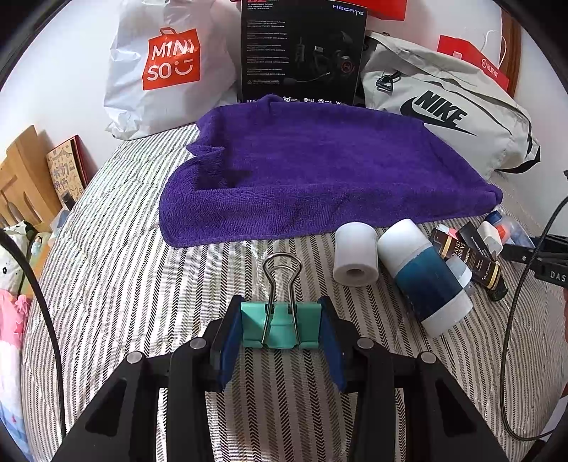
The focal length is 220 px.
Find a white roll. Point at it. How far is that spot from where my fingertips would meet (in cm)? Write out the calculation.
Where the fingertips would meet: at (280, 303), depth ≈ 13.1 cm
White roll: at (355, 254), depth ≈ 12.1 cm
Forward = object depth − fingertip depth = 12.1 − 13.1 = -1.0 cm
Right of the fingertips ≈ 4.3 cm
Down from the fingertips ≈ -3.0 cm
Straight-line distance = √(forward² + right² + down²) = √((-1.0)² + 4.3² + (-3.0)²) = 5.3 cm
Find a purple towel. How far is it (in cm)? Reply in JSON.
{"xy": [320, 167], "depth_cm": 20.5}
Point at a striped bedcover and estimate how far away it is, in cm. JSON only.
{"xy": [117, 284], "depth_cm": 12.4}
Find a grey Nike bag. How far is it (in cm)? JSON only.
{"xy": [444, 107], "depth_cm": 23.0}
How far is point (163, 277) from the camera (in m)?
0.13
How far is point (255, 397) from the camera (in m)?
0.09
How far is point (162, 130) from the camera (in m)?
0.28
